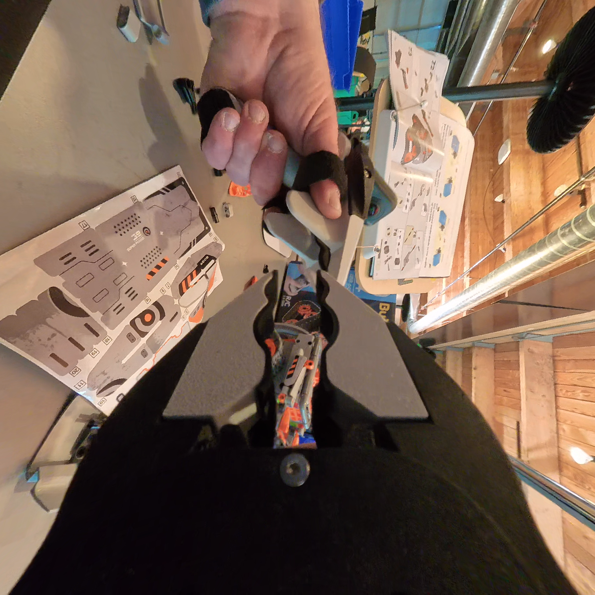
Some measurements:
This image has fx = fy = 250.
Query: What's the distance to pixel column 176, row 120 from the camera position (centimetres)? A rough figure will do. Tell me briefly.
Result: Approximately 20 cm.
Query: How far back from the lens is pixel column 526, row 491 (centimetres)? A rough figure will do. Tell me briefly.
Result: Around 262 cm.
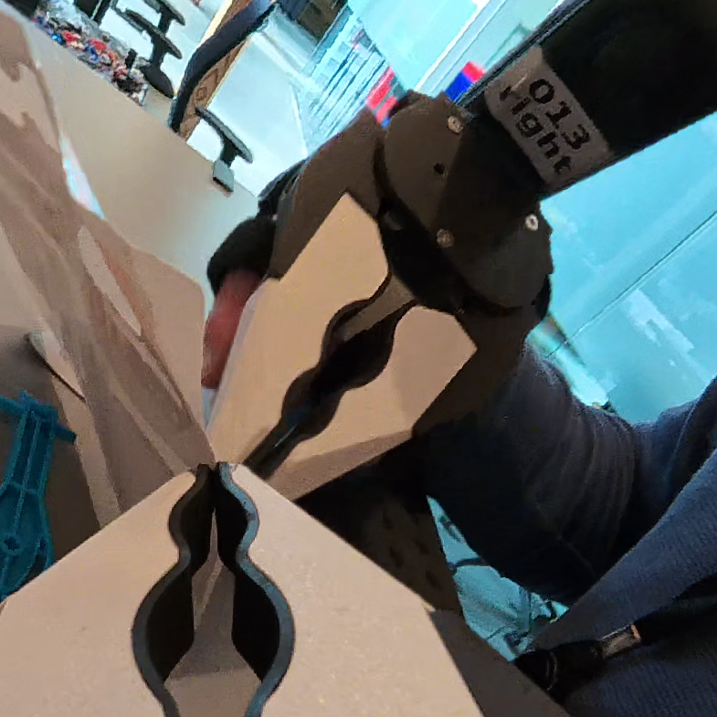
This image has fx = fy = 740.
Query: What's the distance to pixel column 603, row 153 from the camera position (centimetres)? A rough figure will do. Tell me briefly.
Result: Approximately 25 cm.
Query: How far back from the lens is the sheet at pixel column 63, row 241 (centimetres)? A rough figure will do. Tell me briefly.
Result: Around 15 cm.
